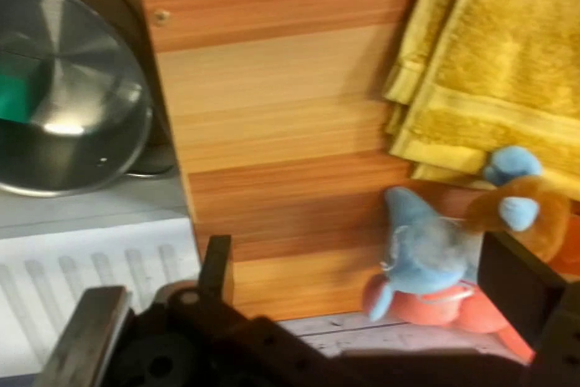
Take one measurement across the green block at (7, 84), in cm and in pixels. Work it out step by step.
Physical size ≈ 3.9 cm
Edges: (2, 119), (13, 53)
Apparent size = √((13 − 2)² + (119 − 53)²) = 67 px
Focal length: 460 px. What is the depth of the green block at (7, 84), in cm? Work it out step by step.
Depth = focal length × physical size / apparent size = 460 × 3.9 / 67 = 26.8 cm
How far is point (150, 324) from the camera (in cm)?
10.8
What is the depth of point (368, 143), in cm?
22.2
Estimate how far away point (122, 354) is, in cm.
9.7
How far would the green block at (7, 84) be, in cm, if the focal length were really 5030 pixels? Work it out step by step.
Depth = focal length × physical size / apparent size = 5030 × 3.9 / 67 = 292.8 cm
